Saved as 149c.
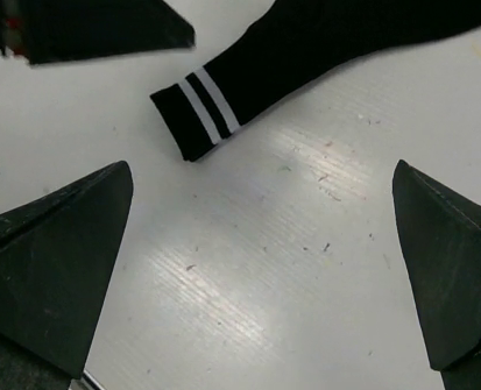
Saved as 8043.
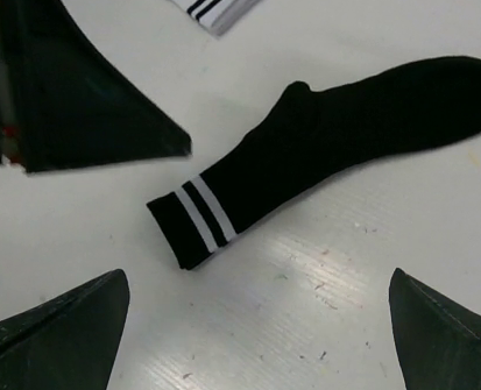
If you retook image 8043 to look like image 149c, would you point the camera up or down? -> down
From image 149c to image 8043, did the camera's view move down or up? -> up
